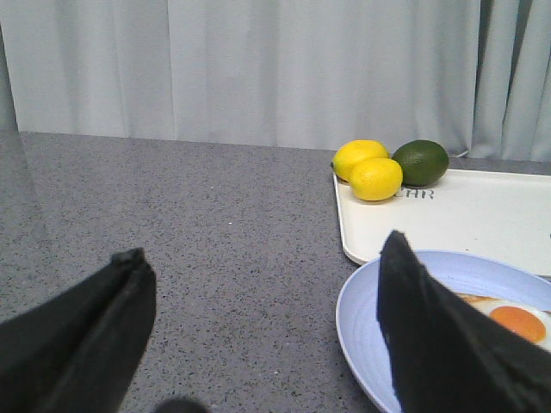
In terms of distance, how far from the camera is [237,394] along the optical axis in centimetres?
30.5

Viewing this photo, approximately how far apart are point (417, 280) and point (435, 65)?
0.680 m

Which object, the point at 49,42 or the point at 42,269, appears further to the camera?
the point at 49,42

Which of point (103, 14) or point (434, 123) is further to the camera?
point (434, 123)

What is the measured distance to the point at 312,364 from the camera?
0.332 metres

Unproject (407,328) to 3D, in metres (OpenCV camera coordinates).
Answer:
(0.030, 0.032, 0.096)

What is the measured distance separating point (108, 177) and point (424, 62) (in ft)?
1.734

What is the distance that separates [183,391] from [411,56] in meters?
0.599

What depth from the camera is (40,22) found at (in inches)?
27.66

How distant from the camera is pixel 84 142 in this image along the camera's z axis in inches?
29.60

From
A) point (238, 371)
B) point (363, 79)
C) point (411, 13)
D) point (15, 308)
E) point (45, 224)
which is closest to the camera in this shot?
point (238, 371)

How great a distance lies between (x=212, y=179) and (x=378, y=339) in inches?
14.29

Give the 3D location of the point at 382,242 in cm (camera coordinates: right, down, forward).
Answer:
(12.4, 6.4, 49.1)

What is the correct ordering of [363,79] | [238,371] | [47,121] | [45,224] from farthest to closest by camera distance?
[47,121], [363,79], [45,224], [238,371]

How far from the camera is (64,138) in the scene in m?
0.770

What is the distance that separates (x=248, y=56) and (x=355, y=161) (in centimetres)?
26.4

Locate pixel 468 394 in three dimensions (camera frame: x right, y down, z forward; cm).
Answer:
(3.3, 3.6, 7.4)

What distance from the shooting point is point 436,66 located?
695mm

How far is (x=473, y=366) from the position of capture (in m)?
0.072

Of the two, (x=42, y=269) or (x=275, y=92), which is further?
(x=275, y=92)

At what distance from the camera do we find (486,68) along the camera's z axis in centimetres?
68.7

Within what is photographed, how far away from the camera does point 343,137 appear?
29.96 inches

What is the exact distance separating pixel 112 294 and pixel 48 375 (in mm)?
20
